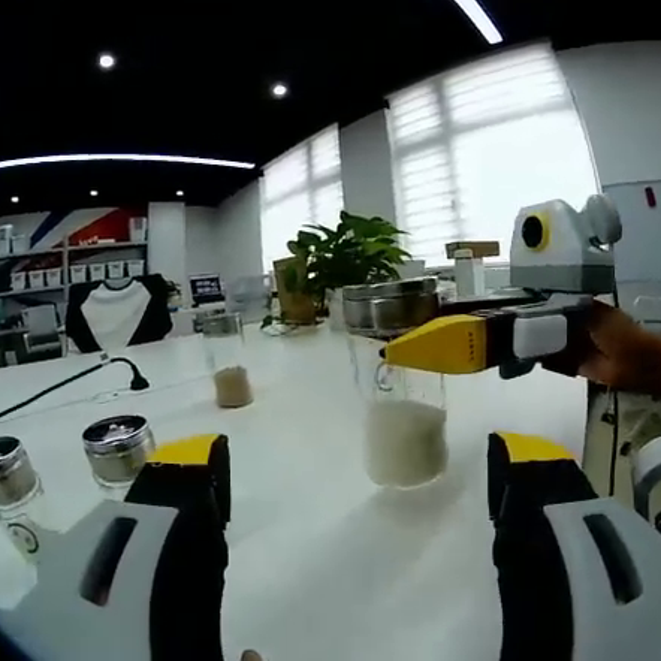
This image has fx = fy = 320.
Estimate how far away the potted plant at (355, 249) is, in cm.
96.5
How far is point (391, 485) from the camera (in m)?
0.168
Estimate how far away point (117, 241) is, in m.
3.807
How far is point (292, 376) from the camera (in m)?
0.518
